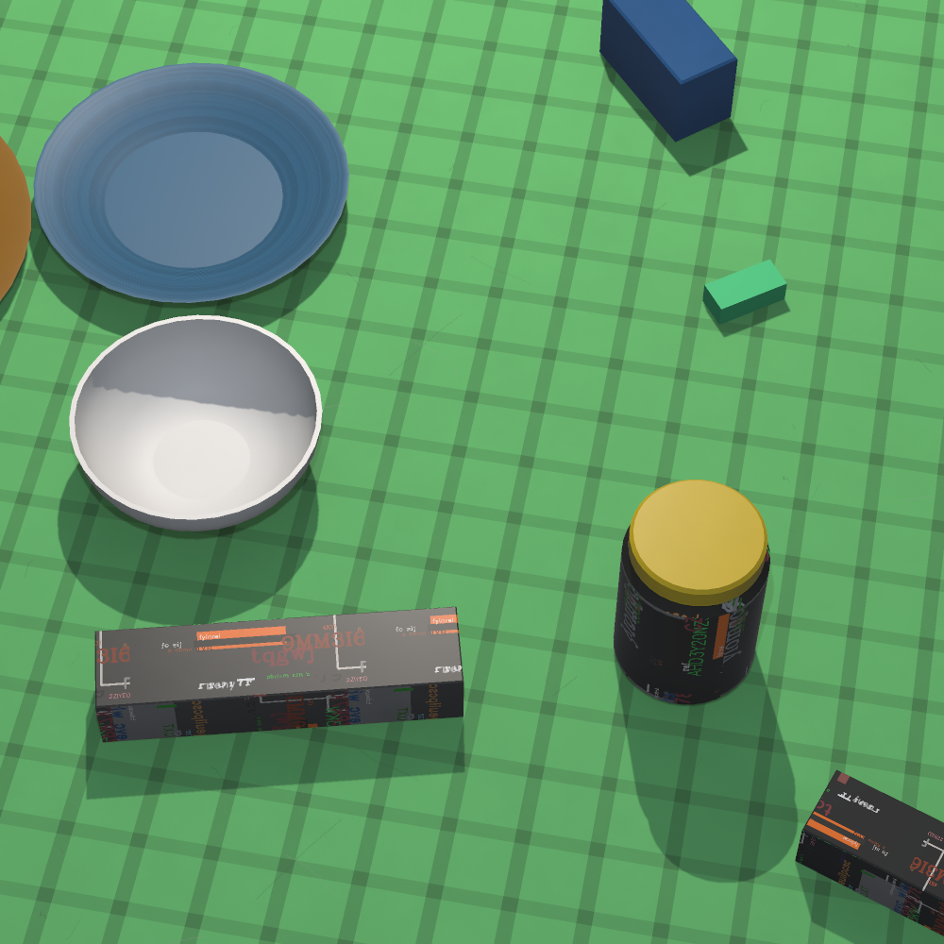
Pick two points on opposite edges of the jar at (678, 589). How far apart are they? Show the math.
Real span ≈ 7.6 cm
Opposite edges: (618, 581), (762, 602)
Span in pixels = √((762 - 618)² + (602 - 581)²) = 146 px
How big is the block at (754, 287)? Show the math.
Real span ≈ 4.9 cm
Opposite edges: (707, 306), (781, 277)
Span in pixels = √((781 - 707)² + (306 - 277)²) = 79 px
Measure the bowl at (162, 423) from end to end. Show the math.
Real span ≈ 14.1 cm
Opposite edges: (70, 423), (320, 423)
Span in pixels = 320 - 70 = 250 px
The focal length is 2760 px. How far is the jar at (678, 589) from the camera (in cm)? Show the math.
Depth = focal length · real span / span in pixels = 2760 · 7.6 / 146 = 143.7 cm
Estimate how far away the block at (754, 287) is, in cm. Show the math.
Depth = focal length · real span / span in pixels = 2760 · 4.9 / 79 = 171.2 cm
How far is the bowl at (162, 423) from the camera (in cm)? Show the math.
Depth = focal length · real span / span in pixels = 2760 · 14.1 / 250 = 155.7 cm
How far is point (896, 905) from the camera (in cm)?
143.3
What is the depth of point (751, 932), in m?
1.432
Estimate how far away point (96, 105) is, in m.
1.730
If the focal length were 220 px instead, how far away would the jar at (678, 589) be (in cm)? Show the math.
Depth = focal length · real span / span in pixels = 220 · 7.6 / 146 = 11.5 cm
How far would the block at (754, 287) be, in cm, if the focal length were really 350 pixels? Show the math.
Depth = focal length · real span / span in pixels = 350 · 4.9 / 79 = 21.7 cm
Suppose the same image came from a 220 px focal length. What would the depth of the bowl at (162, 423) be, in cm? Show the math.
Depth = focal length · real span / span in pixels = 220 · 14.1 / 250 = 12.4 cm
